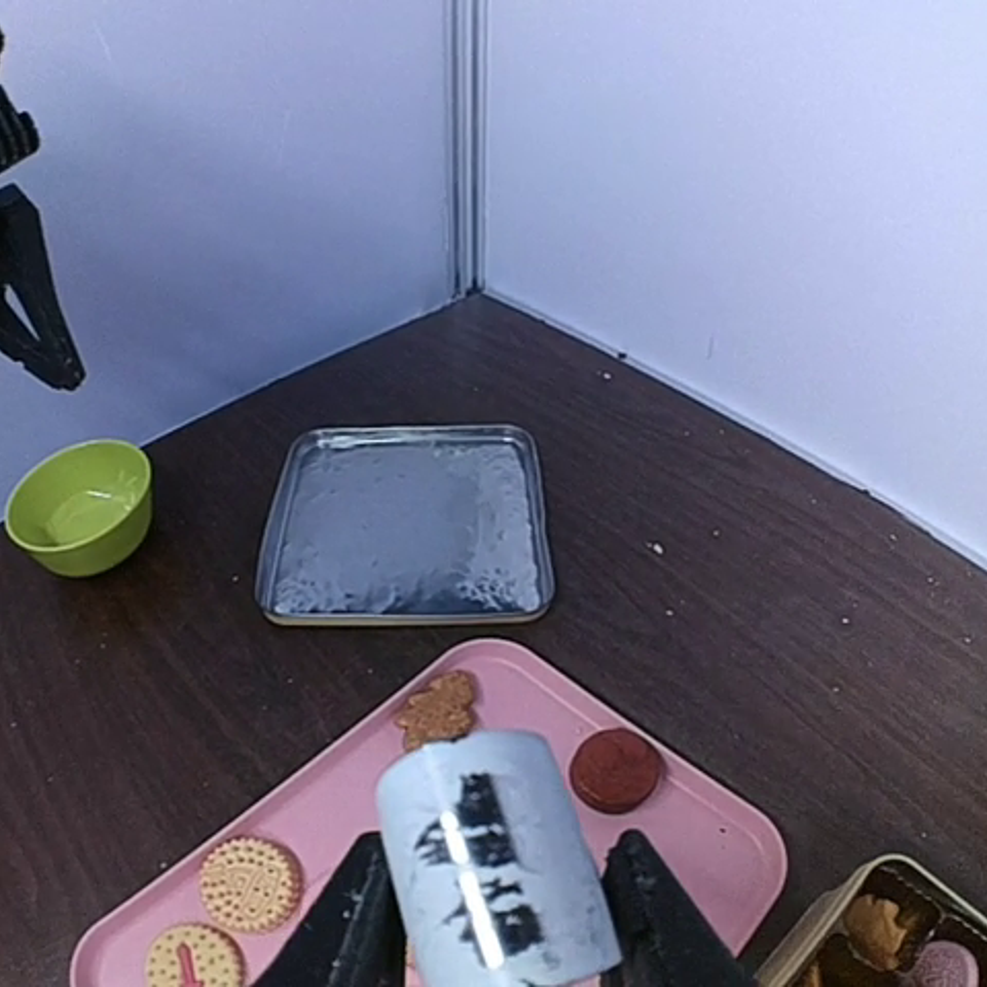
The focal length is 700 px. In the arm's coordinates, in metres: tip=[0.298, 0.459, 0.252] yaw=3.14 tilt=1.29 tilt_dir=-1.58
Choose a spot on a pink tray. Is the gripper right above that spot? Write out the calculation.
Pink tray: pixel (720, 844)
Where the gripper would land: (502, 862)
Error right in the image ≈ 0.114 m
Error up in the image ≈ 0.086 m
Image right, in the arm's axes = (cos(yaw), sin(yaw)) = (cos(3.14), sin(3.14)) = (-1.000, 0.002)
Image up, in the arm's axes = (-sin(yaw), cos(yaw)) = (-0.002, -1.000)
Move = error right × image right + error up × image up = 0.114 × (-1.000, 0.002) + 0.086 × (-0.002, -1.000) = (-0.114, -0.086) m
New position = tip + move = (0.298, 0.459) + (-0.114, -0.086) = (0.184, 0.373) m
Distance to move = √((-0.114)² + (-0.086)²) = 0.143 m
Lined up (within 0.02 m)? 0.143 ≥ 0.02, so no
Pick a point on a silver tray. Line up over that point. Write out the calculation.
Silver tray: pixel (401, 525)
Where the gripper would land: (502, 862)
Error right in the image ≈ -0.060 m
Error up in the image ≈ 0.313 m
Image right, in the arm's axes = (cos(yaw), sin(yaw)) = (cos(3.14), sin(3.14)) = (-1.000, 0.002)
Image up, in the arm's axes = (-sin(yaw), cos(yaw)) = (-0.002, -1.000)
Move = error right × image right + error up × image up = -0.060 × (-1.000, 0.002) + 0.313 × (-0.002, -1.000) = (0.059, -0.313) m
New position = tip + move = (0.298, 0.459) + (0.059, -0.313) = (0.357, 0.146) m
Distance to move = √(0.059² + (-0.313)²) = 0.319 m
Lined up to begin with (within 0.02 m)? 0.319 ≥ 0.02, so no
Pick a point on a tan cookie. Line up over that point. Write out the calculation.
Tan cookie: pixel (249, 883)
Where the gripper would land: (502, 862)
Error right in the image ≈ -0.114 m
Error up in the image ≈ 0.062 m (as if seen from straight overhead; perspective puts the point's pixel below the landing spot)
Image right, in the arm's axes = (cos(yaw), sin(yaw)) = (cos(3.14), sin(3.14)) = (-1.000, 0.002)
Image up, in the arm's axes = (-sin(yaw), cos(yaw)) = (-0.002, -1.000)
Move = error right × image right + error up × image up = -0.114 × (-1.000, 0.002) + 0.062 × (-0.002, -1.000) = (0.114, -0.062) m
New position = tip + move = (0.298, 0.459) + (0.114, -0.062) = (0.412, 0.397) m
Distance to move = √(0.114² + (-0.062)²) = 0.130 m
Lined up to begin with (within 0.02 m)? 0.130 ≥ 0.02, so no
